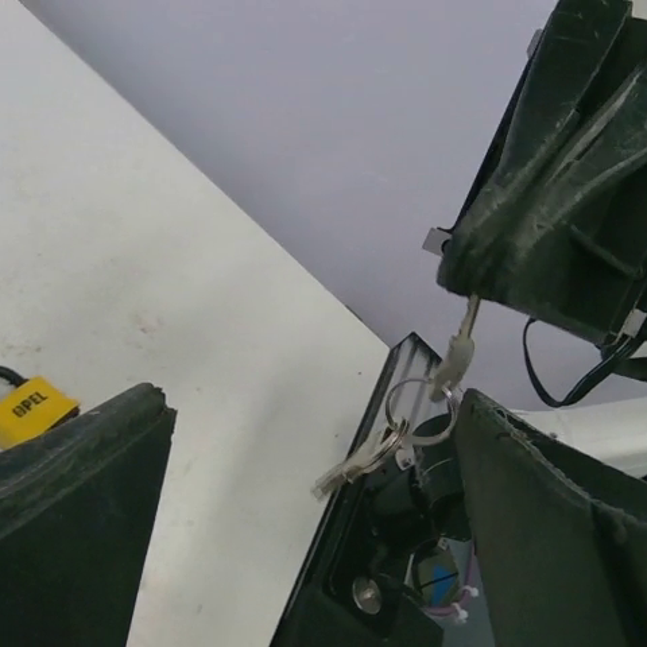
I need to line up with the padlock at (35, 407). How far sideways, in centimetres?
18 cm to the left.
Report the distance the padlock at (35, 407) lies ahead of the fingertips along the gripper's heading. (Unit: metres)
0.11 m.
